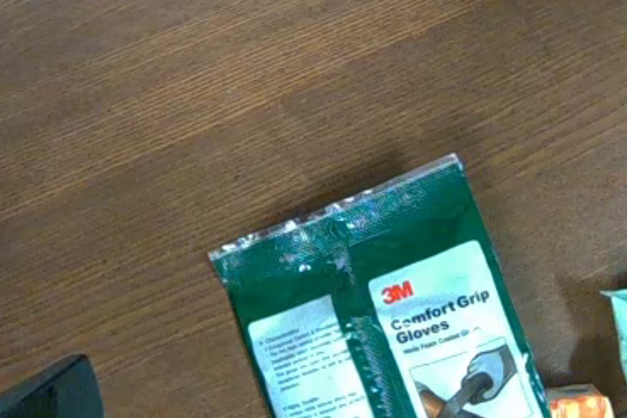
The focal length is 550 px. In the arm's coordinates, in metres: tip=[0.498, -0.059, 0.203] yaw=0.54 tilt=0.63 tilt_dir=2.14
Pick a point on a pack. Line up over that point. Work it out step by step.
Pack: pixel (391, 355)
Going straight down, the gripper lands at: (379, 317)
Offset right in the image ~ 0.007 m
Offset up in the image ~ -0.018 m
Image right, in the arm's axes = (cos(yaw), sin(yaw)) = (cos(0.54), sin(0.54)) = (0.858, 0.514)
Image up, in the arm's axes = (-sin(yaw), cos(yaw)) = (-0.514, 0.858)
Move = offset right * image right + offset up * image up = 0.007 * (0.858, 0.514) + (-0.018) * (-0.514, 0.858) = (0.015, -0.012) m
New position = tip + move = (0.498, -0.059) + (0.015, -0.012) = (0.513, -0.071) m
Distance to move = sqrt(0.015**2 + (-0.012)**2) = 0.019 m
Lined up before moving (within 0.02 m)? 0.019 < 0.02, so yes
